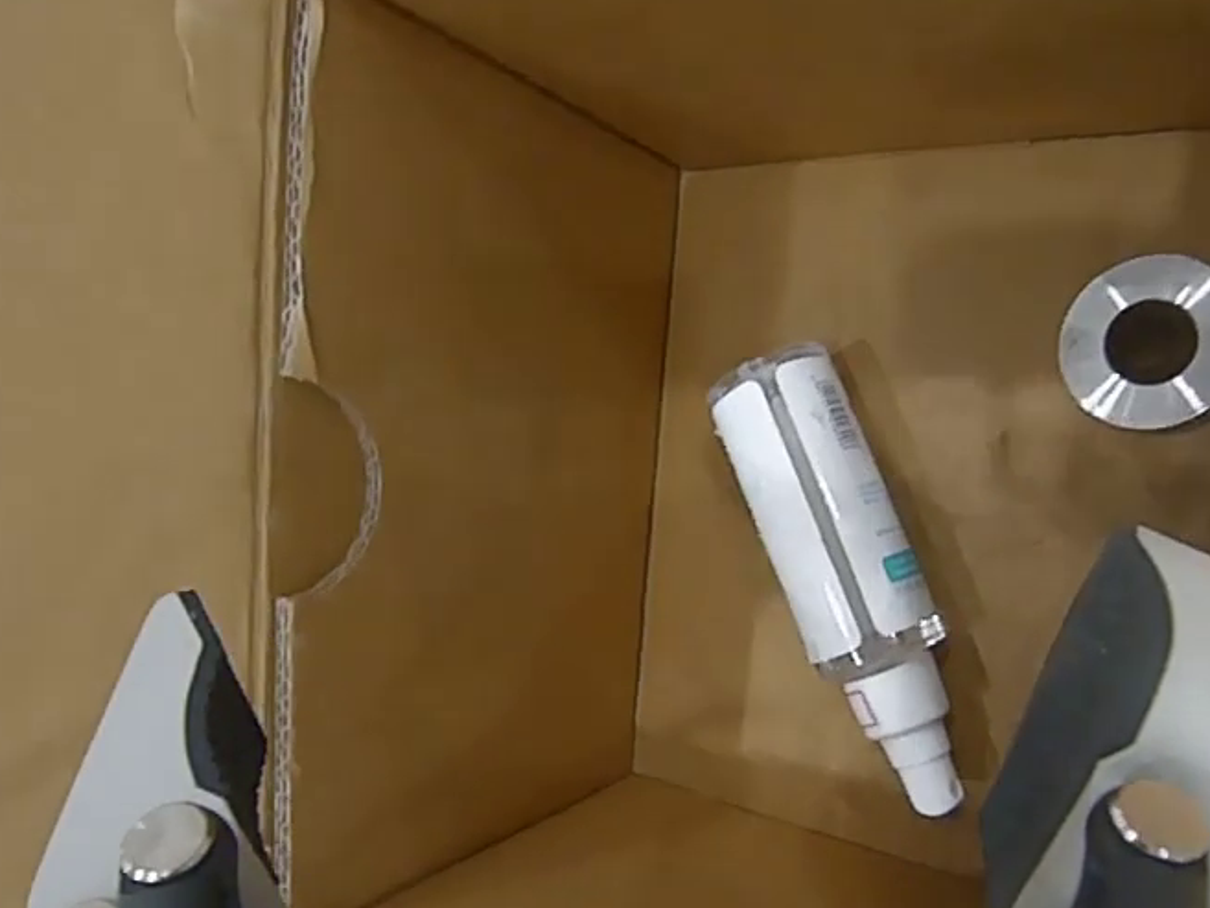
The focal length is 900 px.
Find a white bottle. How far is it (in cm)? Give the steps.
Position in the image: (835, 542)
Edges: (760, 359), (948, 811)
Apparent size = sqrt((948 - 760)^2 + (811 - 359)^2) = 490 px
Real size ≈ 13.9 cm
Distance from the camera = focal length * real size / apparent size = 900 * 13.9 / 490 = 25.5 cm
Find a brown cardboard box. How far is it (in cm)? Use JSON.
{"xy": [336, 291], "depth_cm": 21.6}
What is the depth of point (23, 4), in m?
0.181
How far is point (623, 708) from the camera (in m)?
0.330
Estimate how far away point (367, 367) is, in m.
0.226
